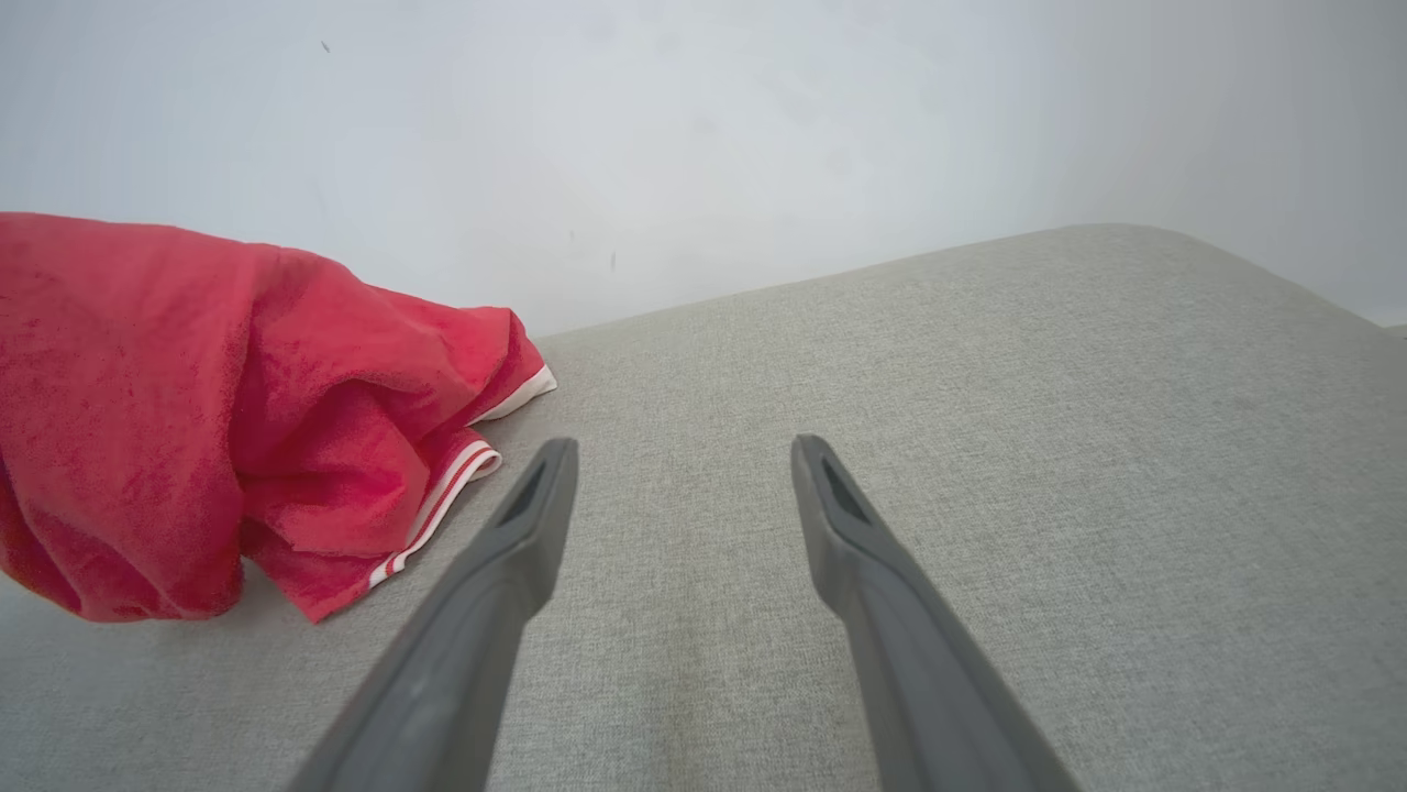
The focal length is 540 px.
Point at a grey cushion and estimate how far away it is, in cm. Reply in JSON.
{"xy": [1106, 410], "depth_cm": 23.1}
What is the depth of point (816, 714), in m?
0.161
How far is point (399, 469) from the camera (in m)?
0.229
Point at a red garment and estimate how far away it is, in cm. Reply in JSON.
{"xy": [246, 397], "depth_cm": 19.1}
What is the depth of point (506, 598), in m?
0.074
